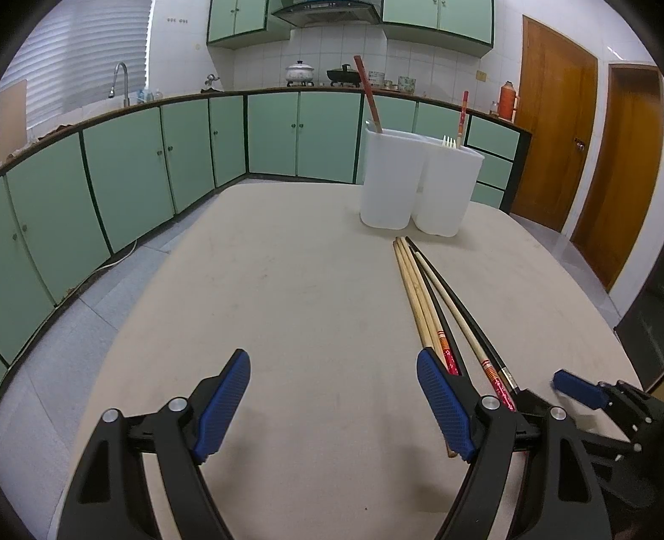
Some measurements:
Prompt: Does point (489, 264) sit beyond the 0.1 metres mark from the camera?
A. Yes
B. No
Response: A

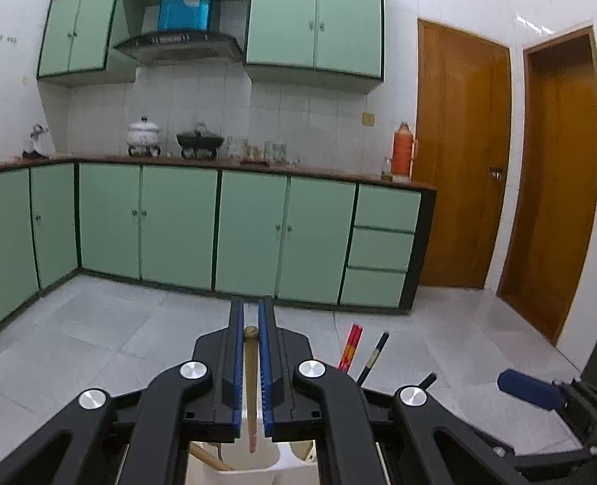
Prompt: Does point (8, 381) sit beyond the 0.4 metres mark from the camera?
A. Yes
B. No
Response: A

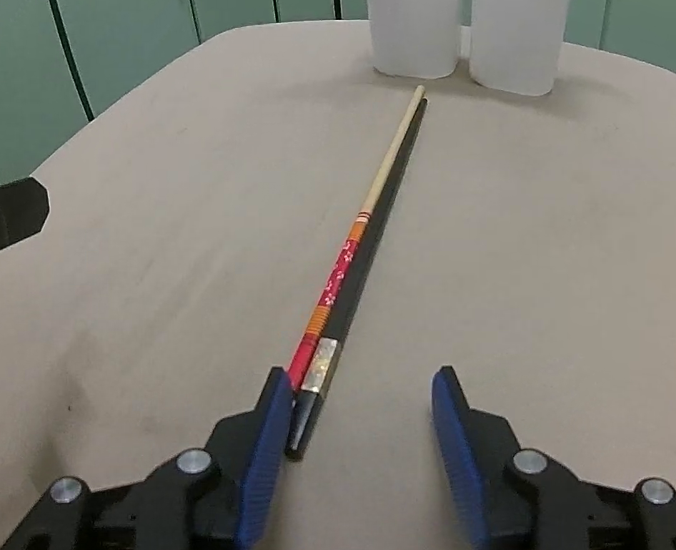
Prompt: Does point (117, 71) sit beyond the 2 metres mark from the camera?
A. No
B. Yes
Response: A

